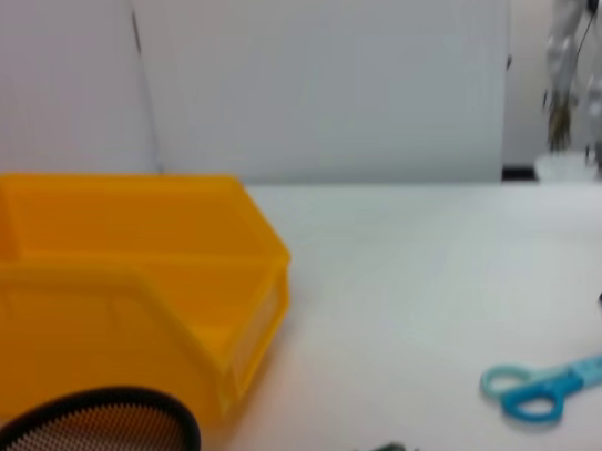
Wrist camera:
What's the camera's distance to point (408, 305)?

20in

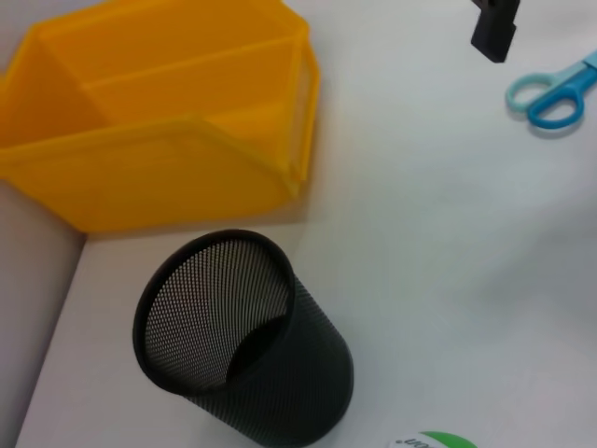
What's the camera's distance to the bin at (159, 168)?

15in

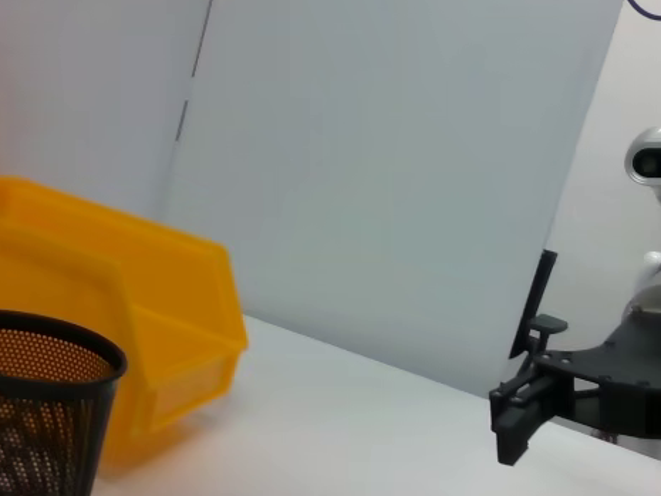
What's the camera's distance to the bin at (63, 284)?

19in

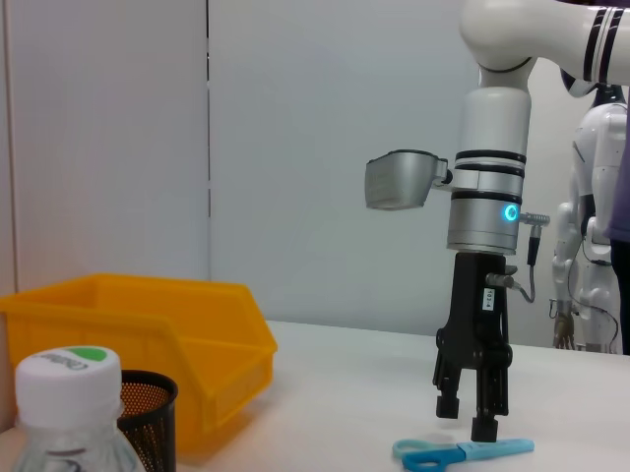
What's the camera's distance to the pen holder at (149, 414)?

13in

